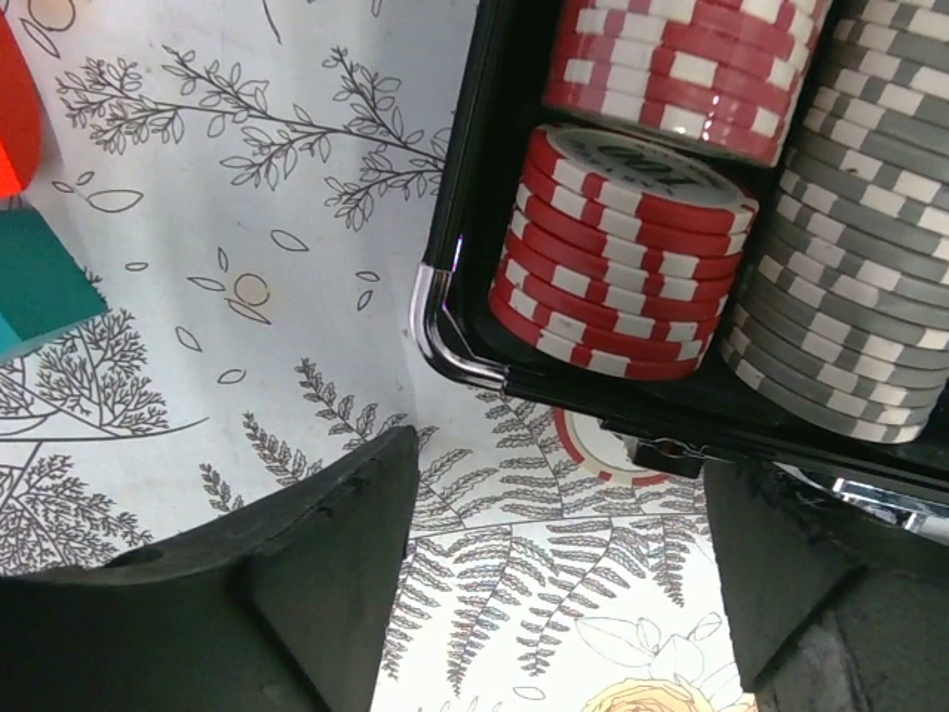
Prompt: For alignment with the teal block, would you move the gripper left or right? Tell me briefly.
Response: Easy: left.

